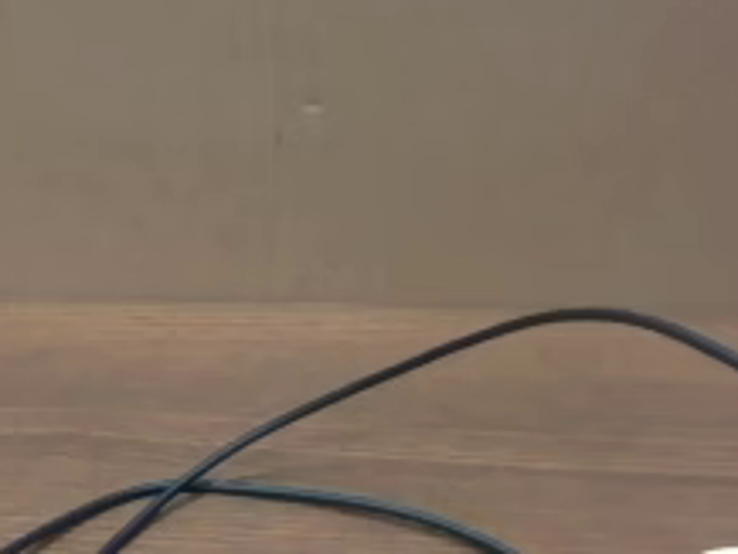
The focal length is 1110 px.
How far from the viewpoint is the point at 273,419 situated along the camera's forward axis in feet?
1.71

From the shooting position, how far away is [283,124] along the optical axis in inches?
23.91

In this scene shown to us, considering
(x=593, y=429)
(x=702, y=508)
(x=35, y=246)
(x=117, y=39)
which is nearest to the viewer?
(x=702, y=508)

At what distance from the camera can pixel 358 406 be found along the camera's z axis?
53.8 cm

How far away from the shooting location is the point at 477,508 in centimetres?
46.8

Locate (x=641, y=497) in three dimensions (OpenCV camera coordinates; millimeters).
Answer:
(108, 92, 486)

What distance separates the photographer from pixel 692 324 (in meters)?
0.66

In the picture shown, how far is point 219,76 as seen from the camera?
0.59m

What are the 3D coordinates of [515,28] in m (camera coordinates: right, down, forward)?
(0.070, -0.126, 0.599)

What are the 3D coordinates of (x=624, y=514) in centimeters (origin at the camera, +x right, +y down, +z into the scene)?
(9.9, 9.6, 47.2)

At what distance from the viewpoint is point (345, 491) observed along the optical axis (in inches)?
18.40

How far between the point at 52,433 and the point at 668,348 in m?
0.32

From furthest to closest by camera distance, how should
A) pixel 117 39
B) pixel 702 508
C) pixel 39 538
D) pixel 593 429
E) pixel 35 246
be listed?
pixel 35 246, pixel 117 39, pixel 593 429, pixel 702 508, pixel 39 538

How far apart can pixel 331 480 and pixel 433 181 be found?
20.9cm

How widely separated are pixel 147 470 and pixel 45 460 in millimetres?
46

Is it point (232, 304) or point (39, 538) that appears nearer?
point (39, 538)

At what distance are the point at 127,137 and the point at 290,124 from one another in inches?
3.52

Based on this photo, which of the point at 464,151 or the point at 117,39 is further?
the point at 464,151

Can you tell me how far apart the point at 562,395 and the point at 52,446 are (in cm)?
24.6

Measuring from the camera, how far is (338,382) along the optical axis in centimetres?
55.8

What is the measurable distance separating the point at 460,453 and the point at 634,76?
0.23 m

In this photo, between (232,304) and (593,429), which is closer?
(593,429)

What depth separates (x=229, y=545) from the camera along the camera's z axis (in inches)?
16.90
